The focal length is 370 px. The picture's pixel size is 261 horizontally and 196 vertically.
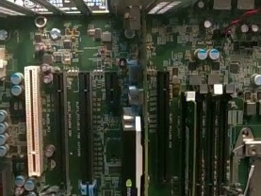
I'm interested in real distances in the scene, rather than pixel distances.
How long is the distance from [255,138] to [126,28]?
14.0 cm

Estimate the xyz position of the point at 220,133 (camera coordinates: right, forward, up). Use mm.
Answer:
(72, 300, -28)

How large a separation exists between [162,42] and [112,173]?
114mm

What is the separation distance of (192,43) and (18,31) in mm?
138

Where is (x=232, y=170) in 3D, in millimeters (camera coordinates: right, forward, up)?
(84, 309, -59)

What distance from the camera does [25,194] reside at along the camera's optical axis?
0.305 metres

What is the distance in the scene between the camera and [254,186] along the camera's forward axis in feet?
1.019

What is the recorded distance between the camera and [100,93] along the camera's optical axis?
11.70 inches

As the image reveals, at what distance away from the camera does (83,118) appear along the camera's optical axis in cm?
29.7

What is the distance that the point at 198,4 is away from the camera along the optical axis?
0.914 ft

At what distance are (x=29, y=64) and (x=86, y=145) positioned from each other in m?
0.079

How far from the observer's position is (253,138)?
12.08 inches

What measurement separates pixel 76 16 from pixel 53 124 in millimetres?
88

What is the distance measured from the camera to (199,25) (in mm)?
292

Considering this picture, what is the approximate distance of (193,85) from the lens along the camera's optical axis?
0.295 meters

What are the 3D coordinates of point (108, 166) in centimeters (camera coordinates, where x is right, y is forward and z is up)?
(-1.8, 30.6, -5.6)

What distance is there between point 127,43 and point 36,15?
74 mm

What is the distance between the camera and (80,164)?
0.997 ft
